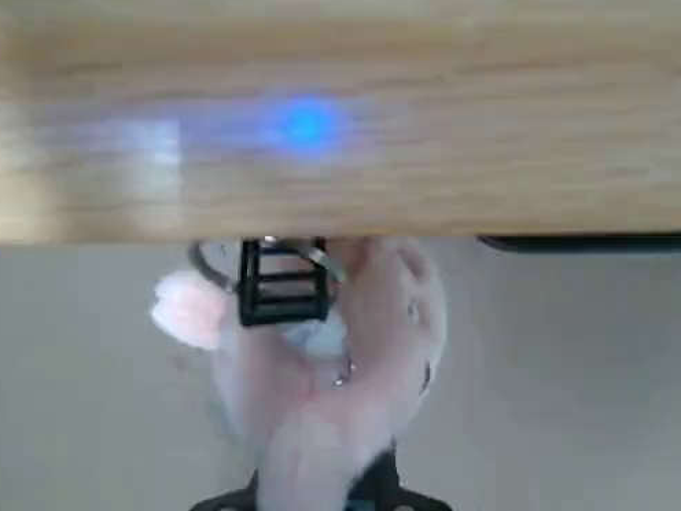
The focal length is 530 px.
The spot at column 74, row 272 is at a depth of 16.5 inches.
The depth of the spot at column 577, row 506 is 19.2 inches.
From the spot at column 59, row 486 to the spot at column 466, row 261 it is 16.8 inches.
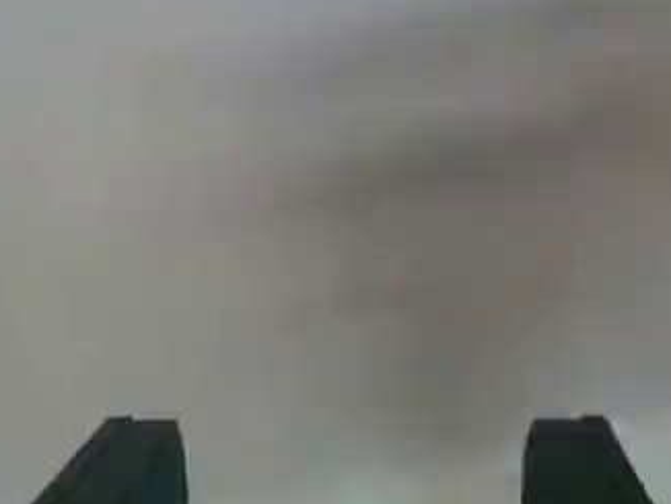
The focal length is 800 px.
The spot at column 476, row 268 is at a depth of 22.3 inches.
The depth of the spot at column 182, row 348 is 24.0 inches.
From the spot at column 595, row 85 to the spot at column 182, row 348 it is 13.8 inches.
